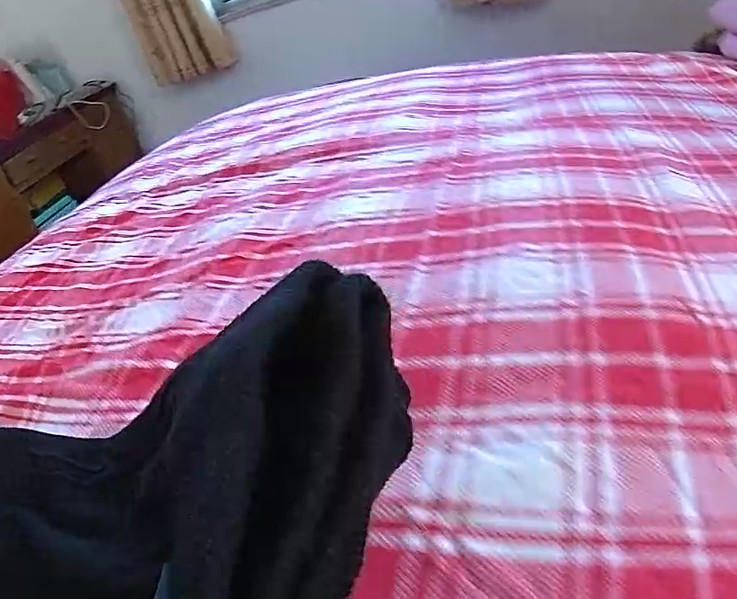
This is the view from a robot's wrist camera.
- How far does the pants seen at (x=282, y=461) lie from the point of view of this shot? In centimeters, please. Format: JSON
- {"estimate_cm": 11}
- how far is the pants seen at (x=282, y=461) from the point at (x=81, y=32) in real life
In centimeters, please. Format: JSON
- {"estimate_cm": 285}
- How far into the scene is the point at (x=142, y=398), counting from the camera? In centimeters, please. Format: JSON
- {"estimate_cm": 33}
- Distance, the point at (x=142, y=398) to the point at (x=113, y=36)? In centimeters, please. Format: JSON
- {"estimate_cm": 253}
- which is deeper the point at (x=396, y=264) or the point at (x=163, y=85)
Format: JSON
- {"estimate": "point at (x=163, y=85)"}
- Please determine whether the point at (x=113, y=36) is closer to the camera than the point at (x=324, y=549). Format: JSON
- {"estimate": false}
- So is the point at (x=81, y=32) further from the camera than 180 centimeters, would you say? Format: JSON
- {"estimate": true}
